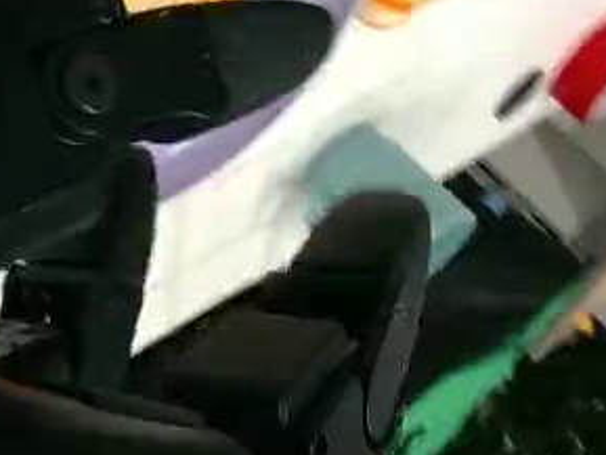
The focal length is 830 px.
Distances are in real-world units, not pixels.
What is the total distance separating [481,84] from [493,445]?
11.027 ft

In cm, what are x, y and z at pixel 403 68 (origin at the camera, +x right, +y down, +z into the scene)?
(6.4, -10.1, 53.4)

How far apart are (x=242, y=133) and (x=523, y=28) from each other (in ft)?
1.010

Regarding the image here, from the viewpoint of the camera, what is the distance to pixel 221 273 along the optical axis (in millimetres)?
569

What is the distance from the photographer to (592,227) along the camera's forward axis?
7.445 ft

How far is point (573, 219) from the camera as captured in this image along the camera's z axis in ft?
7.545

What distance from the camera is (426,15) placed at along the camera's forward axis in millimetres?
500

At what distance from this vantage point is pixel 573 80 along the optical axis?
0.751 meters

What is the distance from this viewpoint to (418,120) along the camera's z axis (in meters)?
0.615

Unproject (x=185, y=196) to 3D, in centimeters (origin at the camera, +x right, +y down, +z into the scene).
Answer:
(-6.6, -1.7, 45.9)

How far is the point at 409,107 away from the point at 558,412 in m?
3.291

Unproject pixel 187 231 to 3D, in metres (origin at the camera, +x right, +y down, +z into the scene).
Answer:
(-0.069, 0.003, 0.490)

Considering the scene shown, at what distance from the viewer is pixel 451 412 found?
1284mm

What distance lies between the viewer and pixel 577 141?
2.283 metres

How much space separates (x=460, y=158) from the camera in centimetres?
75.4
